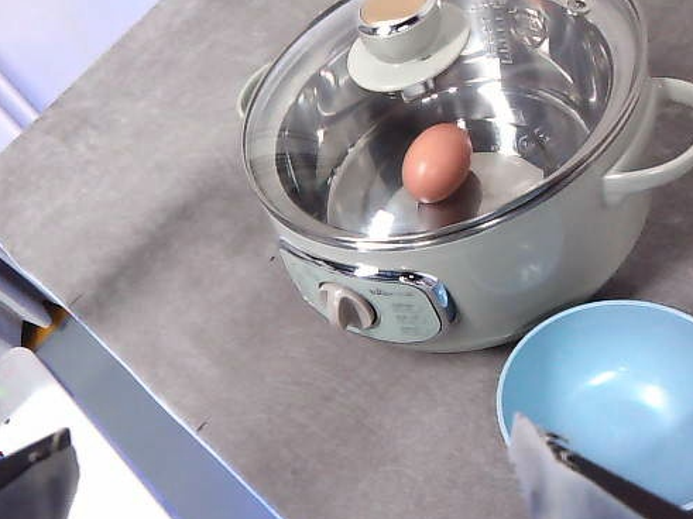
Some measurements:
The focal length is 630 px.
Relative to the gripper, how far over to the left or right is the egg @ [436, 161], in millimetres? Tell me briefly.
In the left-right direction, the egg @ [436, 161] is displaced from the claw by 89 millimetres right.
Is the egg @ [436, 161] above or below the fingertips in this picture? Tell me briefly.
In the picture, the egg @ [436, 161] is above the fingertips.
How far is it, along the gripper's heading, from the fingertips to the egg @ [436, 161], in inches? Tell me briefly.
Measured along the approach axis, the fingertips are short of the egg @ [436, 161] by 12.3 inches.
